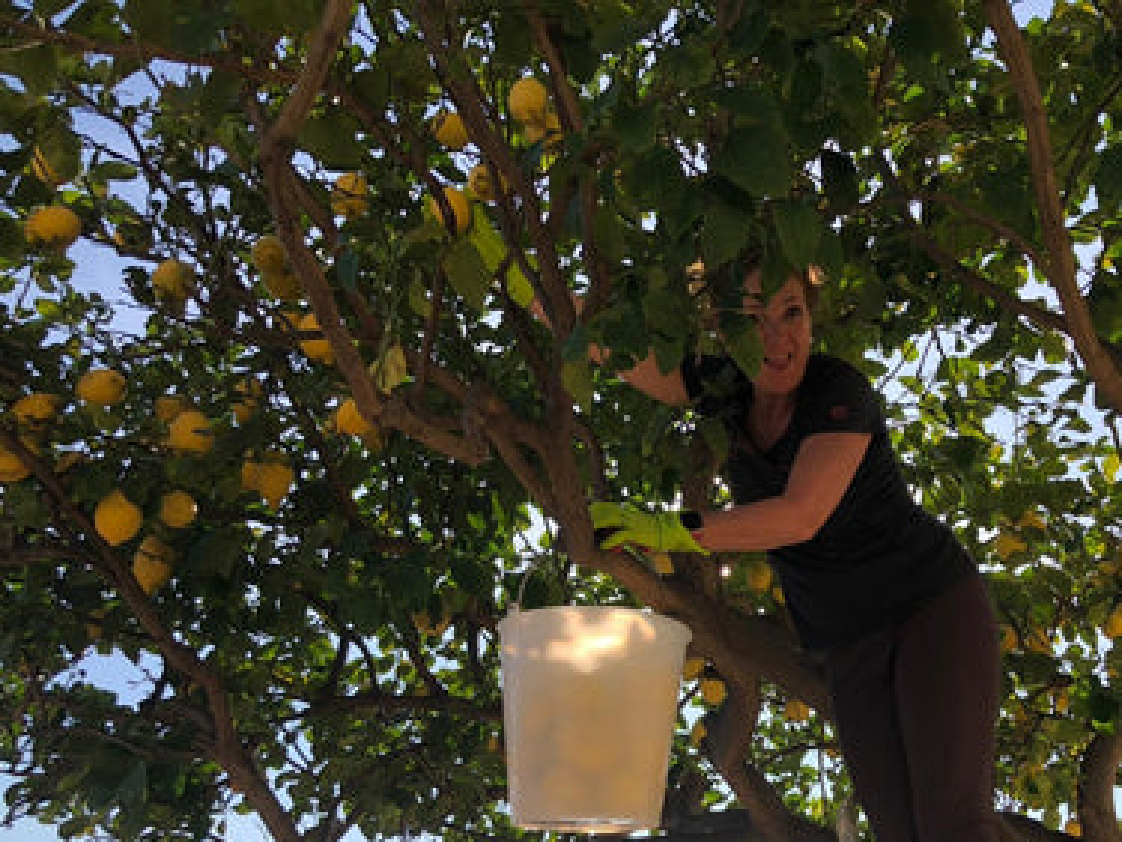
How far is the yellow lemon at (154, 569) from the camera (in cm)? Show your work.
Edge pixels: (152, 535), (152, 595)
Physical span ≈ 10.4 cm
Apparent span = 595 - 535 = 60 px
Focal length ≈ 1280 px
Distance = focal length × physical span / apparent span = 1280 × 10.4 / 60 = 221.9 cm
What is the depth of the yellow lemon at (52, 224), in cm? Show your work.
Edge pixels: (23, 227), (82, 227)
Physical span ≈ 9.1 cm
Apparent span = 82 - 23 = 59 px
Distance = focal length × physical span / apparent span = 1280 × 9.1 / 59 = 197.4 cm
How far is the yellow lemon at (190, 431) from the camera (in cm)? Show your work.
Edge pixels: (167, 437), (213, 437)
Physical span ≈ 7.4 cm
Apparent span = 213 - 167 = 46 px
Distance = focal length × physical span / apparent span = 1280 × 7.4 / 46 = 205.9 cm
